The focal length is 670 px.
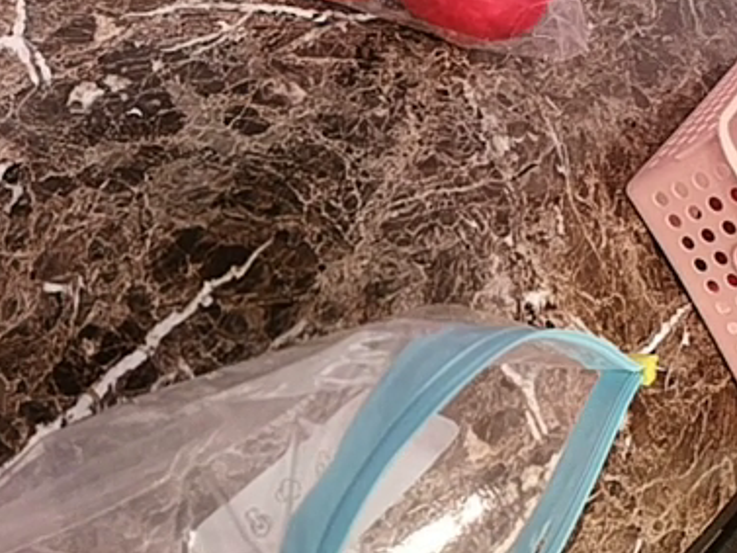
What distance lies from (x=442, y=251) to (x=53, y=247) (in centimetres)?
16.7

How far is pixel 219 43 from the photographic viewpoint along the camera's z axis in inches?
11.19

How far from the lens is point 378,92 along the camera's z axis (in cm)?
31.3

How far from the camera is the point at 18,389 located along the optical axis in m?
0.215

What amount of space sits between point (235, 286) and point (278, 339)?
27 mm

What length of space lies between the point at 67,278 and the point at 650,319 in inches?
11.60

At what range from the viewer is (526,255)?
325 millimetres

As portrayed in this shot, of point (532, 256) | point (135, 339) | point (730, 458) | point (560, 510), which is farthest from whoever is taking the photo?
point (730, 458)

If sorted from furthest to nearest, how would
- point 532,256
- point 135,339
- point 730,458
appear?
point 730,458 → point 532,256 → point 135,339

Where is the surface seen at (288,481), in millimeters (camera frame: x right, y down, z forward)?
(-30, 78, 247)

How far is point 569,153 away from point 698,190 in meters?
0.074

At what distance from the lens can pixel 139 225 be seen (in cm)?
24.9

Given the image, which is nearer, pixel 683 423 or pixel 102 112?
pixel 102 112

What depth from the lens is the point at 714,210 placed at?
0.322 metres

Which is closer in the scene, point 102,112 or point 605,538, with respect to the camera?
point 102,112

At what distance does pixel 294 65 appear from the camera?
29.7cm

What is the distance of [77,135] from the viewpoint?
0.247 metres

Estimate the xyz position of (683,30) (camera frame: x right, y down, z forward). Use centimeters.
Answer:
(24.4, -18.5, 45.3)

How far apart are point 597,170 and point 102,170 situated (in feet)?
0.858

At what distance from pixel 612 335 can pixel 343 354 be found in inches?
6.07

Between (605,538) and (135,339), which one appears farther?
(605,538)

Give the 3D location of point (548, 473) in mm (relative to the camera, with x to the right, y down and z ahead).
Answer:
(85, 91, 296)

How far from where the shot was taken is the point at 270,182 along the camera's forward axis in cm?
27.7
